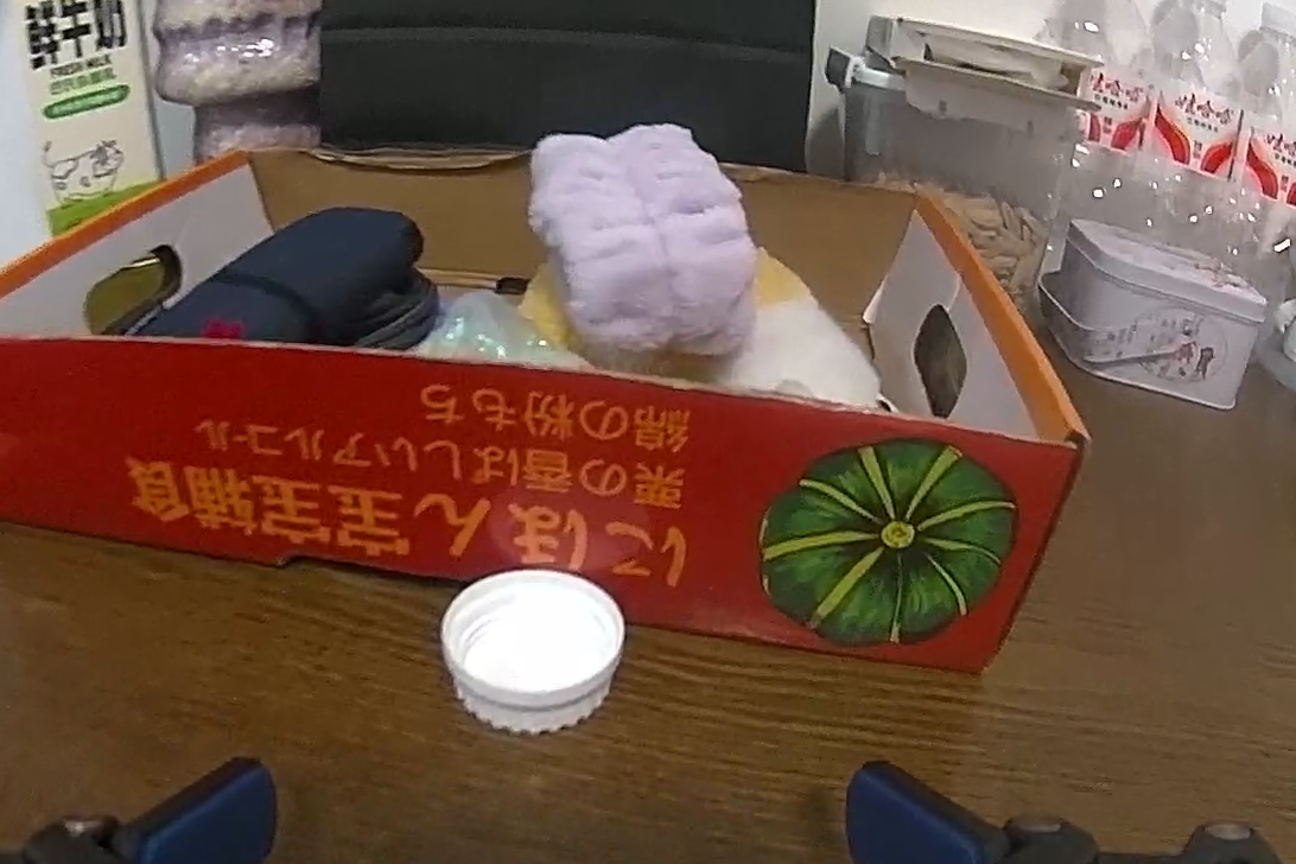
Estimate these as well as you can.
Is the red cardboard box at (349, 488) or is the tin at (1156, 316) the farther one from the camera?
tin

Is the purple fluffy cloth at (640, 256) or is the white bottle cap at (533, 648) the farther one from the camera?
purple fluffy cloth

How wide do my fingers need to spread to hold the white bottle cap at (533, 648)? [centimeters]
4.0

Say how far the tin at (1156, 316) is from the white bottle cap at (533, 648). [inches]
13.9

